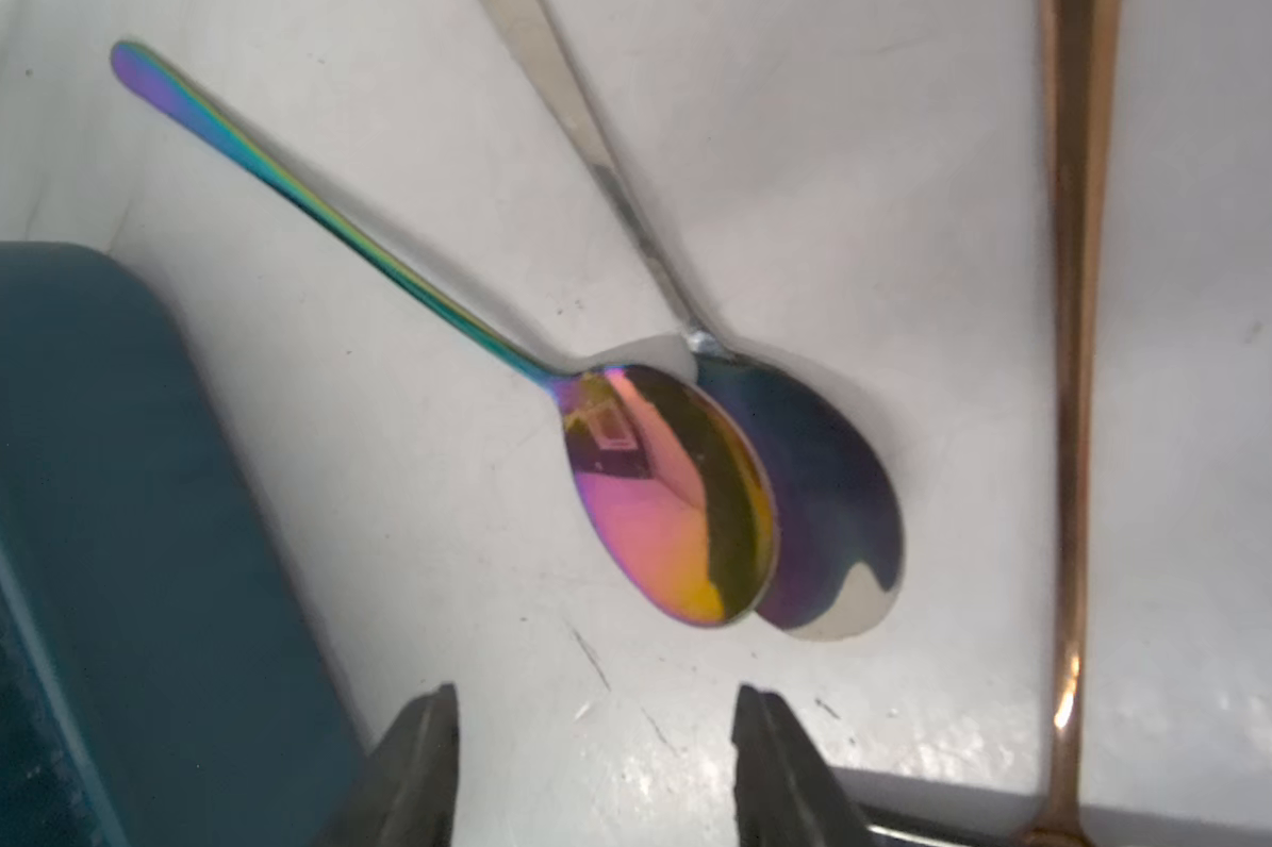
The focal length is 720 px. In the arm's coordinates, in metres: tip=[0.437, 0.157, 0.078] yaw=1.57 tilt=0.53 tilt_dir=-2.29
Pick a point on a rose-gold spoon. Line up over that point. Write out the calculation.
Rose-gold spoon: pixel (1076, 238)
Spot straight below the gripper: (685, 595)
Gap right in the image ≈ 0.059 m
Gap up in the image ≈ 0.061 m
Image right, in the arm's axes = (cos(yaw), sin(yaw)) = (cos(1.57), sin(1.57)) = (0.001, 1.000)
Image up, in the arm's axes = (-sin(yaw), cos(yaw)) = (-1.000, 0.001)
Move = gap right × image right + gap up × image up = 0.059 × (0.001, 1.000) + 0.061 × (-1.000, 0.001) = (-0.061, 0.059) m
Goal = tip + move = (0.437, 0.157) + (-0.061, 0.059) = (0.376, 0.216) m
Length of the move = √((-0.061)² + 0.059²) = 0.085 m
Lined up already (within 0.02 m)? 0.085 ≥ 0.02, so no
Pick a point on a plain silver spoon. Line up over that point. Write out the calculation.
Plain silver spoon: pixel (827, 527)
Spot straight below the gripper: (685, 595)
Gap right in the image ≈ 0.024 m
Gap up in the image ≈ 0.014 m
Image right, in the arm's axes = (cos(yaw), sin(yaw)) = (cos(1.57), sin(1.57)) = (0.001, 1.000)
Image up, in the arm's axes = (-sin(yaw), cos(yaw)) = (-1.000, 0.001)
Move = gap right × image right + gap up × image up = 0.024 × (0.001, 1.000) + 0.014 × (-1.000, 0.001) = (-0.014, 0.024) m
Goal = tip + move = (0.437, 0.157) + (-0.014, 0.024) = (0.423, 0.181) m
Length of the move = √((-0.014)² + 0.024²) = 0.028 m
Lined up already (within 0.02 m)? 0.028 ≥ 0.02, so no
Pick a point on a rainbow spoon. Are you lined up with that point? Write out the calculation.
Rainbow spoon: pixel (661, 511)
Spot straight below the gripper: (685, 595)
Gap right in the image ≈ -0.005 m
Gap up in the image ≈ 0.014 m
Image right, in the arm's axes = (cos(yaw), sin(yaw)) = (cos(1.57), sin(1.57)) = (0.001, 1.000)
Image up, in the arm's axes = (-sin(yaw), cos(yaw)) = (-1.000, 0.001)
Move = gap right × image right + gap up × image up = -0.005 × (0.001, 1.000) + 0.014 × (-1.000, 0.001) = (-0.014, -0.005) m
Goal = tip + move = (0.437, 0.157) + (-0.014, -0.005) = (0.423, 0.152) m
Length of the move = √((-0.014)² + (-0.005)²) = 0.015 m
Lined up (within 0.02 m)? 0.015 < 0.02, so yes
